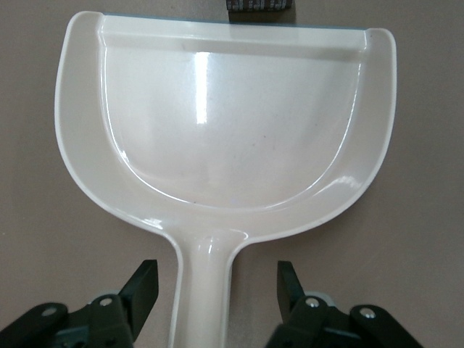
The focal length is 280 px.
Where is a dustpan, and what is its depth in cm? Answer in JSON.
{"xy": [222, 137], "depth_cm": 21.8}
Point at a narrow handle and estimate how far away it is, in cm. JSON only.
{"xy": [200, 313], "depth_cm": 15.1}
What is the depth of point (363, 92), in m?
0.211
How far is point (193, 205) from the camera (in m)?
0.209
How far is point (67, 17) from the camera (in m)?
0.233
